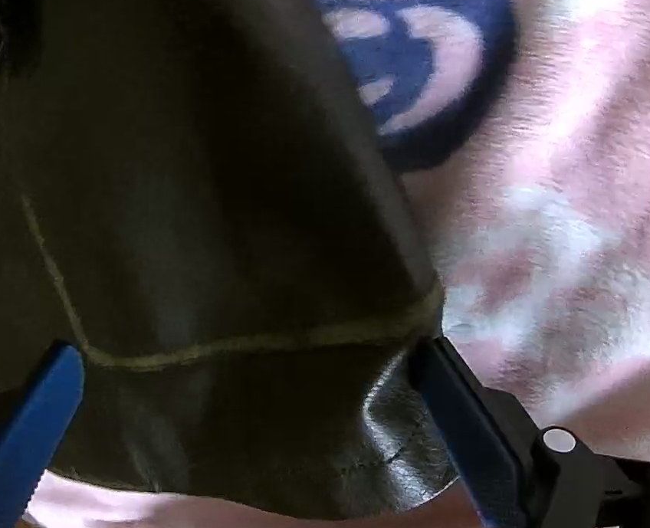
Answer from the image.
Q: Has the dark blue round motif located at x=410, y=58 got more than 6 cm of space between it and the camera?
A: yes
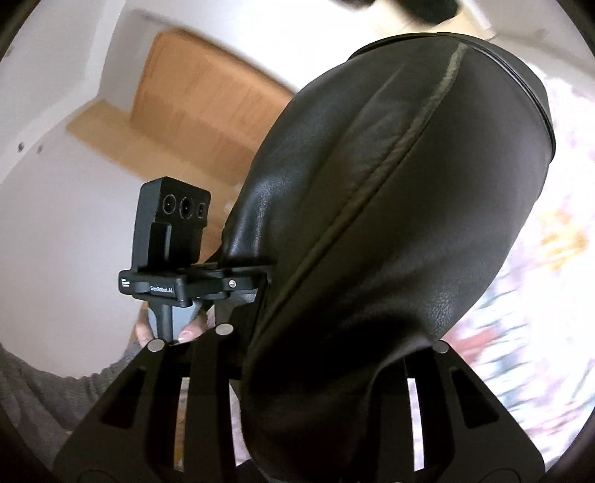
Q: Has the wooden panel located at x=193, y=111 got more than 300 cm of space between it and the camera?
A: no
